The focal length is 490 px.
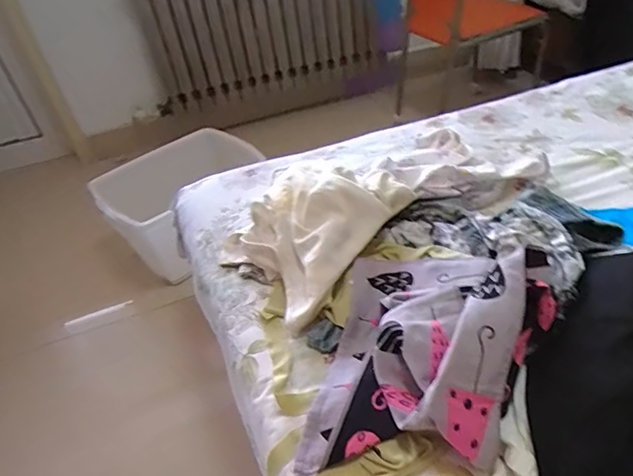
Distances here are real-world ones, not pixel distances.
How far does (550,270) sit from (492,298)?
0.143 meters

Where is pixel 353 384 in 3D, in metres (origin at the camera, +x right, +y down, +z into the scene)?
(0.046, 0.182, 0.592)

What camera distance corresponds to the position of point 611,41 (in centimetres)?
179.6

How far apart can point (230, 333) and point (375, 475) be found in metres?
0.323

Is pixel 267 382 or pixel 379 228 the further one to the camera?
pixel 379 228

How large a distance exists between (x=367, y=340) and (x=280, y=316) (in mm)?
139

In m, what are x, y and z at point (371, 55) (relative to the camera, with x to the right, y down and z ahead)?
(0.247, -0.806, 2.228)

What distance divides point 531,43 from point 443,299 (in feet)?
7.071

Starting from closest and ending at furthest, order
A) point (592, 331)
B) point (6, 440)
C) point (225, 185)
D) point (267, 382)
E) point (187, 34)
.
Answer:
point (592, 331) < point (267, 382) < point (225, 185) < point (6, 440) < point (187, 34)

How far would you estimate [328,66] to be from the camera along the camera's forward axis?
2187 mm

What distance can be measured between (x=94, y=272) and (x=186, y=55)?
99.3 cm

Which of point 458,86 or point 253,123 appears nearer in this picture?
point 458,86

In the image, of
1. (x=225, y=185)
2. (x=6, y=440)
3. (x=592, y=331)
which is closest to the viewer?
(x=592, y=331)

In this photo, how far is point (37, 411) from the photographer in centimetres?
191.4

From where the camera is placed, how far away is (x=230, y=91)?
6.702 ft

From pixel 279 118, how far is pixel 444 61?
2.470ft

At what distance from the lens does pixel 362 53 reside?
7.283 feet

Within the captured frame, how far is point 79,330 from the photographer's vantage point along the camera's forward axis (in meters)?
1.961

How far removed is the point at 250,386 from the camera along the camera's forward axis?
680 millimetres

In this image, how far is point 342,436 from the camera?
0.550m

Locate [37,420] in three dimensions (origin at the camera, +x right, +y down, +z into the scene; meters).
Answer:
(-1.088, 0.716, 1.921)

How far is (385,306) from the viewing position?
0.653 m

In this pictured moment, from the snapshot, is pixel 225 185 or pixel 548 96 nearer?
pixel 225 185
